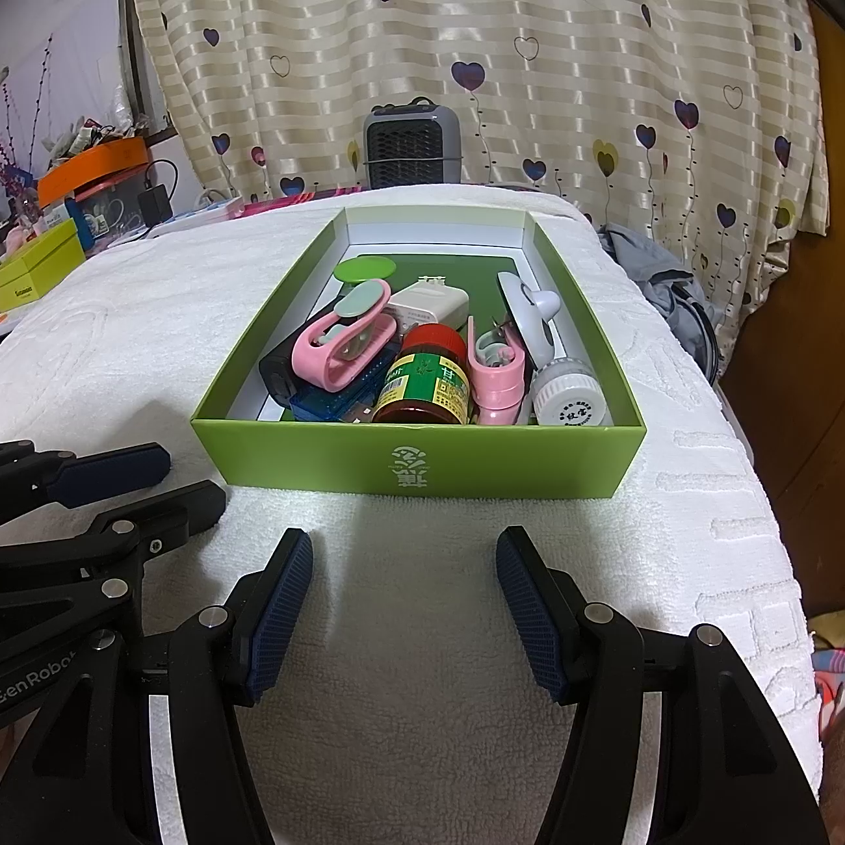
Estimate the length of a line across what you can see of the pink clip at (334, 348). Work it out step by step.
Actual size ≈ 4.5 cm
Edge pixels: (301, 378), (387, 301)
Size in pixels = √((387 − 301)² + (378 − 301)²) = 115 px
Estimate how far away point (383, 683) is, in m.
0.09
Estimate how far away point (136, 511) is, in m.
0.10
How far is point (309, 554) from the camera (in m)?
0.12
